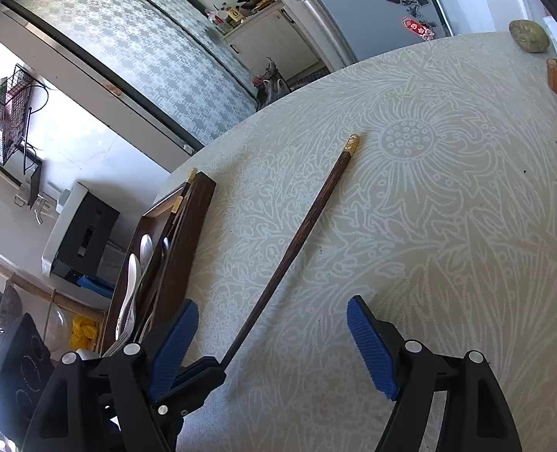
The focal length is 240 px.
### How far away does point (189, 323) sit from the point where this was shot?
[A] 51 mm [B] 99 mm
[B]

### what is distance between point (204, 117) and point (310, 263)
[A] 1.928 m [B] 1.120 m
[B]

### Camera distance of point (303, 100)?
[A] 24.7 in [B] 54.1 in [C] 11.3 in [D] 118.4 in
[C]

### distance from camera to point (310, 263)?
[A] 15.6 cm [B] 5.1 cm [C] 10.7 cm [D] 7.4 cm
[A]

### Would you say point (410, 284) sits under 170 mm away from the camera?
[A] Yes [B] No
[A]

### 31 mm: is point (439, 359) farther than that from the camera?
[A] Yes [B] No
[A]

